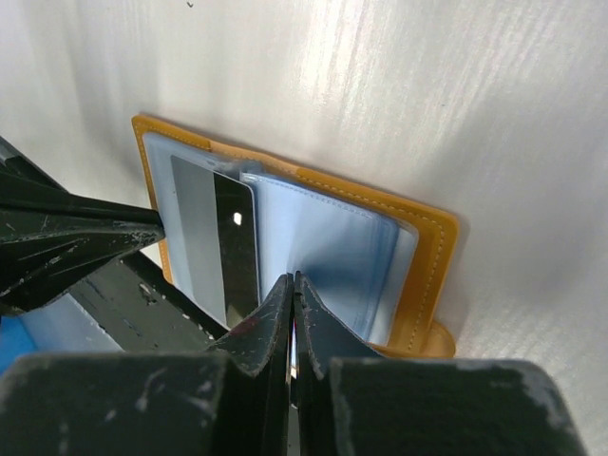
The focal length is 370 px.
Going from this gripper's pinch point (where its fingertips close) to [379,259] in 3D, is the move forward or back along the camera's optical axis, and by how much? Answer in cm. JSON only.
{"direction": "back", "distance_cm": 2.5}

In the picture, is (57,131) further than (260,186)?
Yes

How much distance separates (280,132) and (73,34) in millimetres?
140

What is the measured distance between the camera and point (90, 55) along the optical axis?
0.189 meters

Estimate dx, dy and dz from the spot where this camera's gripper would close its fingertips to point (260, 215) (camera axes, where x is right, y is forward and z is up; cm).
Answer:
(-1.3, -0.2, 2.6)

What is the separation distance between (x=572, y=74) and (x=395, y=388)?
8.5 centimetres

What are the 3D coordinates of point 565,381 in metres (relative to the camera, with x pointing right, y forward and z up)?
(0.078, 0.109, -0.045)

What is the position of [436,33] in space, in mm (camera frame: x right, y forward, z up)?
(33, 93, 50)

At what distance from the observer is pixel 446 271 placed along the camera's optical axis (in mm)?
116

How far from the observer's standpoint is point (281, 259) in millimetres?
151

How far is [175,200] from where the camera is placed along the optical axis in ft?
0.587

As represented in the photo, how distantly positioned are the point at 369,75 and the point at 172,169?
102 mm

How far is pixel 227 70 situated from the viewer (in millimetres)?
139

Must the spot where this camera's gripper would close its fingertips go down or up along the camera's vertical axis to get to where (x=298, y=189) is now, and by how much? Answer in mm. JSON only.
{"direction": "up", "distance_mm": 35}

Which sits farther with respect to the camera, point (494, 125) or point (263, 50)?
point (263, 50)

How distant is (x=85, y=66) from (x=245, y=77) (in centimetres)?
11.7

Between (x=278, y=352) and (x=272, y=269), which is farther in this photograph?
(x=272, y=269)

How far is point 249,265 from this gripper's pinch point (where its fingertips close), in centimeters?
2.3

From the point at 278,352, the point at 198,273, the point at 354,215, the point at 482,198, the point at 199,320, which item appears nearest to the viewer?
the point at 278,352

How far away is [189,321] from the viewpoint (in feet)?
0.802

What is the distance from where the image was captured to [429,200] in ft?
0.367

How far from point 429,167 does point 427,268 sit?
32 mm

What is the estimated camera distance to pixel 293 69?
122 mm

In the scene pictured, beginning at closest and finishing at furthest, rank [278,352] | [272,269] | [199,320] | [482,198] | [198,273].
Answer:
[278,352]
[482,198]
[272,269]
[198,273]
[199,320]

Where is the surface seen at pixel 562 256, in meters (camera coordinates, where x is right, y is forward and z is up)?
(0.068, 0.096, -0.007)

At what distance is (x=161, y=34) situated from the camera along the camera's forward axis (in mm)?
152

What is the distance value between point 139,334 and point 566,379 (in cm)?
28.8
